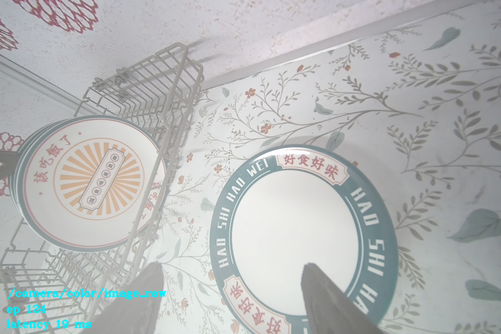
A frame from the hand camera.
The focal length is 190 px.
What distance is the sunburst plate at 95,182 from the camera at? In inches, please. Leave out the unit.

10.8

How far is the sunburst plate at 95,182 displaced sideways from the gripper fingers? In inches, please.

7.7 to the left

